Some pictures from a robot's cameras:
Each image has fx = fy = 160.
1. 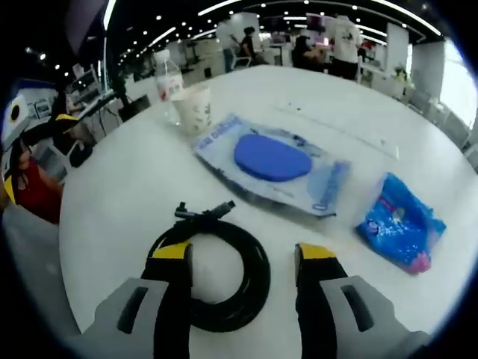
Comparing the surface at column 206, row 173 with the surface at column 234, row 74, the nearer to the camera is the surface at column 206, row 173.
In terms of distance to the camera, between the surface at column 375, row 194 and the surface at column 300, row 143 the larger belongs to the surface at column 300, row 143.
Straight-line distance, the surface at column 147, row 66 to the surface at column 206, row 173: 183.6 inches.
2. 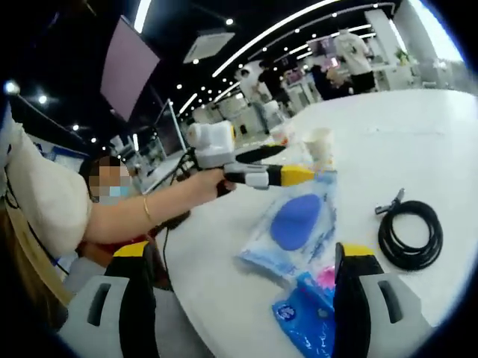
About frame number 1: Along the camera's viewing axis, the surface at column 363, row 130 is 9.4 inches out.
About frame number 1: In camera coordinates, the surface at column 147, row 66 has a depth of 113.1 inches.
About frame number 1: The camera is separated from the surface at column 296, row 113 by 11.6 inches.
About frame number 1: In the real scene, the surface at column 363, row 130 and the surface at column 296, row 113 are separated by 5.8 inches, point to point.
